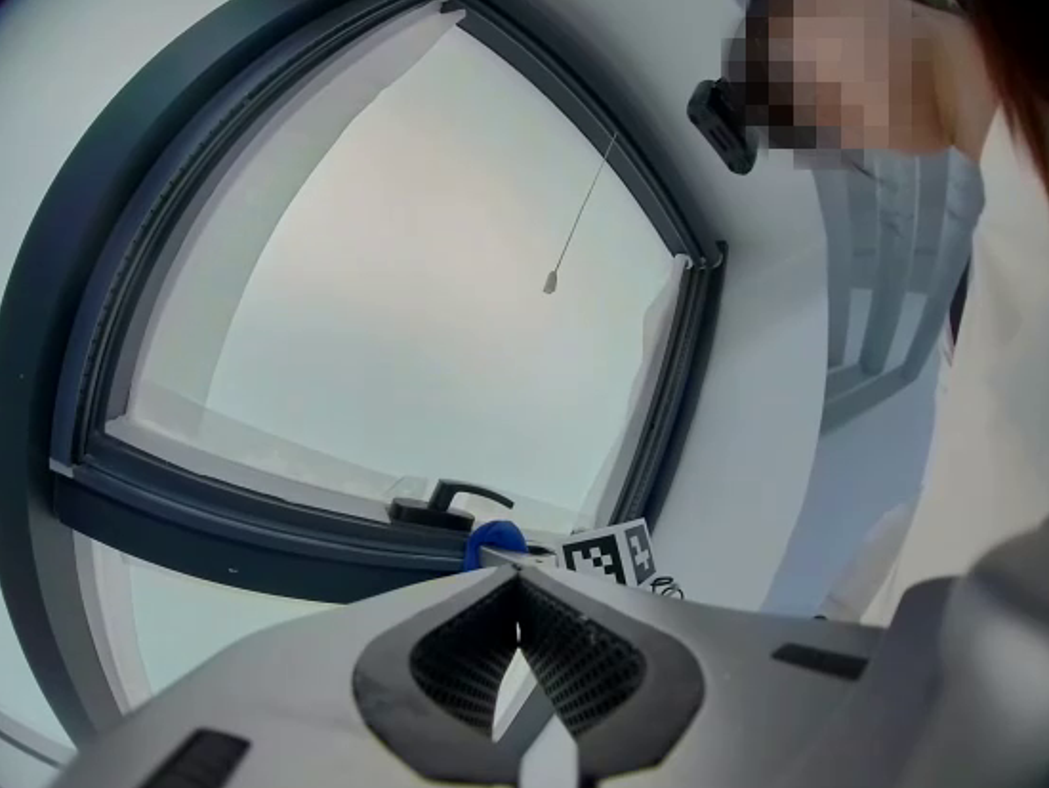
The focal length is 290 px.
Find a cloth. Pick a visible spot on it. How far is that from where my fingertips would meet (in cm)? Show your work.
Where the fingertips would meet: pixel (534, 554), depth ≈ 11.0 cm
Cloth: pixel (496, 542), depth ≈ 33.8 cm
Forward = object depth − fingertip depth = 33.8 − 11.0 = 22.8 cm
Right of the fingertips ≈ -3.0 cm
Down from the fingertips ≈ 9.5 cm
Distance = √(forward² + right² + down²) = √(22.8² + (-3.0)² + 9.5²) = 24.9 cm
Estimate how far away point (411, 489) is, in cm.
36.2
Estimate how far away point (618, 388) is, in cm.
56.5
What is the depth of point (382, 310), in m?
0.304
